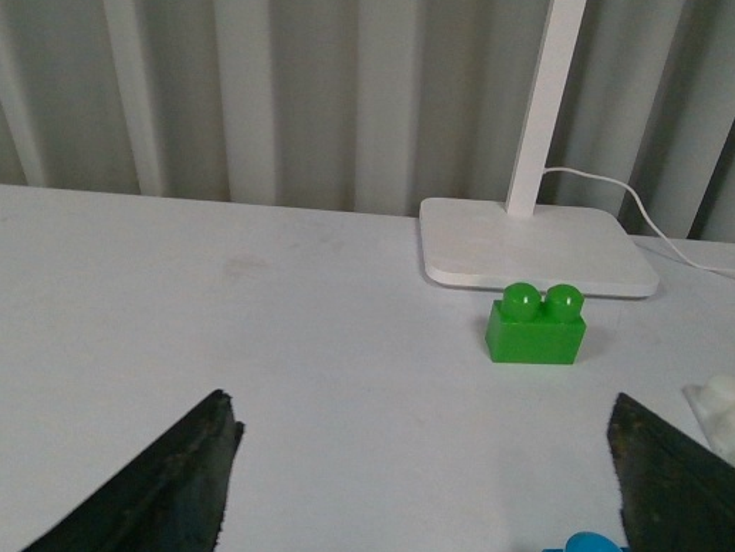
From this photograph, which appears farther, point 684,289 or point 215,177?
point 215,177

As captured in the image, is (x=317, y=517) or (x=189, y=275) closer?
(x=317, y=517)

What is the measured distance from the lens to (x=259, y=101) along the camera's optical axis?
2.076 feet

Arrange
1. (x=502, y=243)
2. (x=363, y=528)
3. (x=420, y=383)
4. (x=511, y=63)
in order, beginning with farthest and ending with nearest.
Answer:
(x=511, y=63)
(x=502, y=243)
(x=420, y=383)
(x=363, y=528)

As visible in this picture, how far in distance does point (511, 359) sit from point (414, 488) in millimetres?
143

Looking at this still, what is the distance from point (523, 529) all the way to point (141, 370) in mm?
278

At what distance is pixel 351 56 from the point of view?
2.057ft

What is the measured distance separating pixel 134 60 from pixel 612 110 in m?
0.51

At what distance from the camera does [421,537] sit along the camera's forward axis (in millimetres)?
298

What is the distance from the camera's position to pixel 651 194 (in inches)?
26.45

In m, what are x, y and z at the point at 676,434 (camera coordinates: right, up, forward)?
(0.048, -0.024, 0.086)

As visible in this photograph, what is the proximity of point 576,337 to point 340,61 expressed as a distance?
1.304 ft

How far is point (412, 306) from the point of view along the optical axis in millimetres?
492

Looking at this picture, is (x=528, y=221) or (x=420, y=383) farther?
(x=528, y=221)

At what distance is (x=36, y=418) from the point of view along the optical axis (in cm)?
35.9

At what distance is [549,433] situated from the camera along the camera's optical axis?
370 mm

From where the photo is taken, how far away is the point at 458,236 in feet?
1.85

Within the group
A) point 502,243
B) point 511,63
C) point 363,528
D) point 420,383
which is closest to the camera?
point 363,528

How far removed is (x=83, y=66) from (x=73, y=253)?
246mm

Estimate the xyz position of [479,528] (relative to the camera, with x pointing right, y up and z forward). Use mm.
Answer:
(62, -139, 305)

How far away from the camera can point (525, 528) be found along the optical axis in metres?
0.31

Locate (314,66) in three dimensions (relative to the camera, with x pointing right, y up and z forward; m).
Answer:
(-0.058, 0.232, 0.640)

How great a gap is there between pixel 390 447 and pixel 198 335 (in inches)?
7.26
